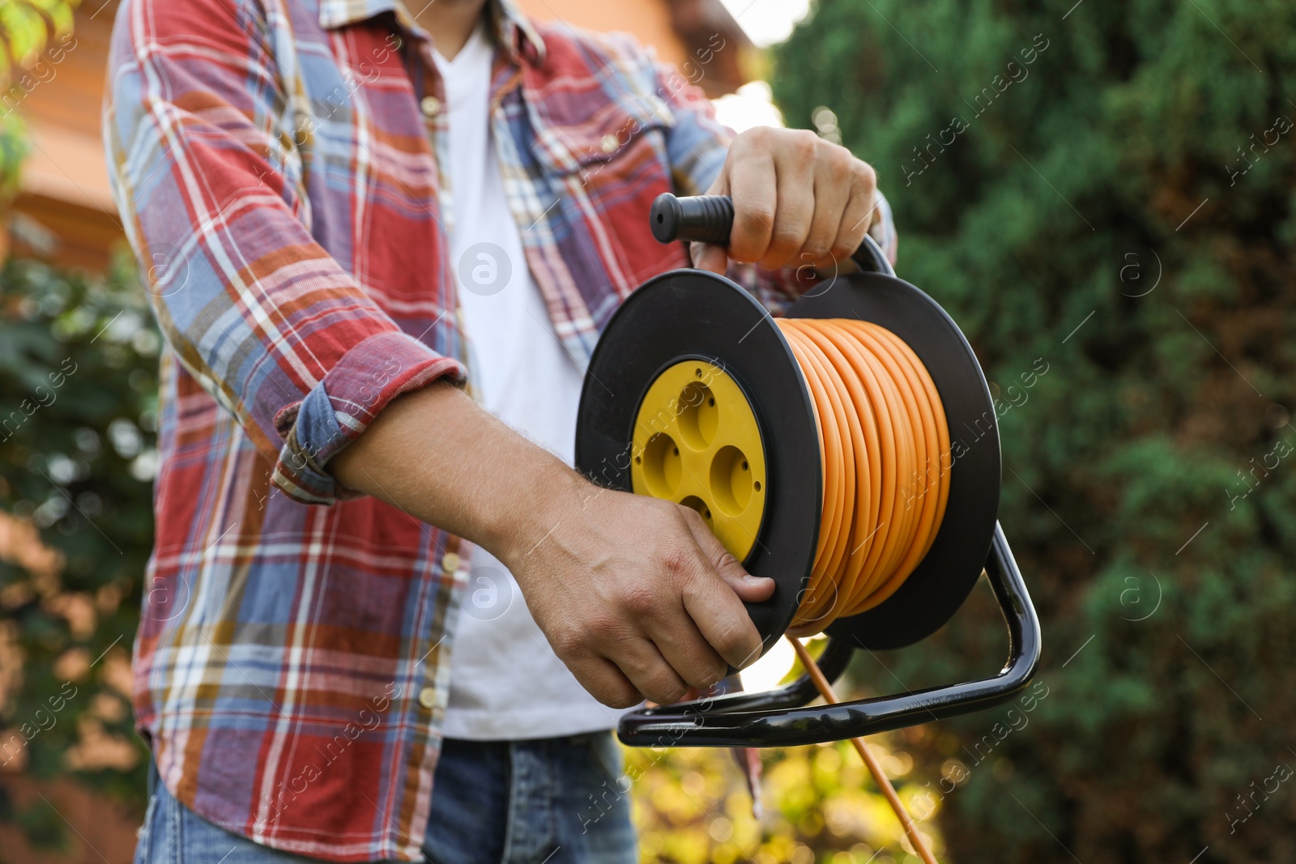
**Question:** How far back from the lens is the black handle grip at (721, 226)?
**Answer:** 40.0 in

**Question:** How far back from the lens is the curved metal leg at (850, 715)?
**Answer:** 36.0 in

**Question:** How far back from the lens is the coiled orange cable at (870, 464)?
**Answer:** 38.2 in

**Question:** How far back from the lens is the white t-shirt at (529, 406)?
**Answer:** 46.0 in

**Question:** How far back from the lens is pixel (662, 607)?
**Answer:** 33.4 in

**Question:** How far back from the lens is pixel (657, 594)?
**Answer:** 33.4 in

